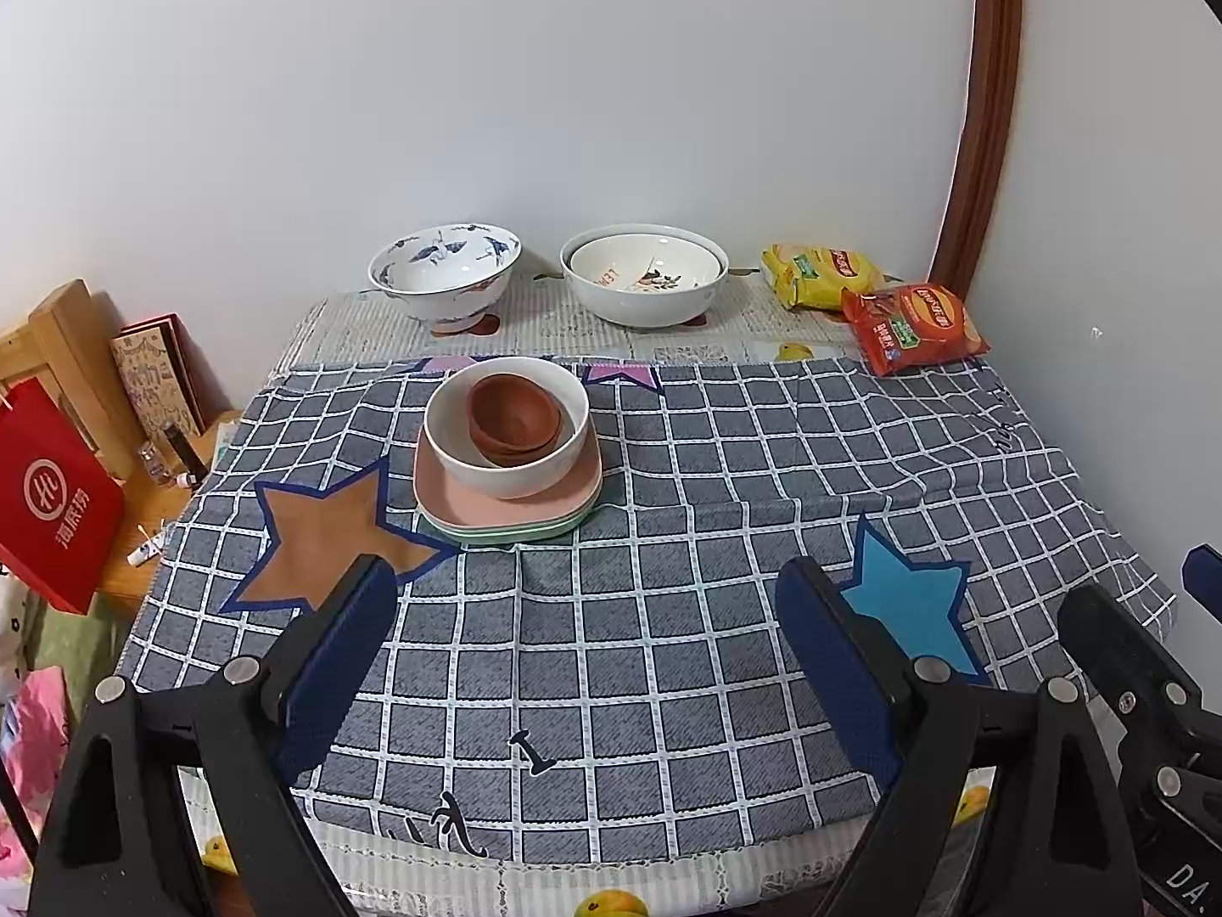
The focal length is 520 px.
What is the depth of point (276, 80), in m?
0.475
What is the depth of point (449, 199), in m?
0.620
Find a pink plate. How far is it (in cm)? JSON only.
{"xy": [451, 502], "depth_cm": 38.4}
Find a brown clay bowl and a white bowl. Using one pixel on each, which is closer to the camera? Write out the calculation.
Brown clay bowl: at (512, 413), depth ≈ 40.8 cm
White bowl: at (451, 272), depth ≈ 64.1 cm
Depths: 40.8 < 64.1
Closer: brown clay bowl
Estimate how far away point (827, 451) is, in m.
0.443
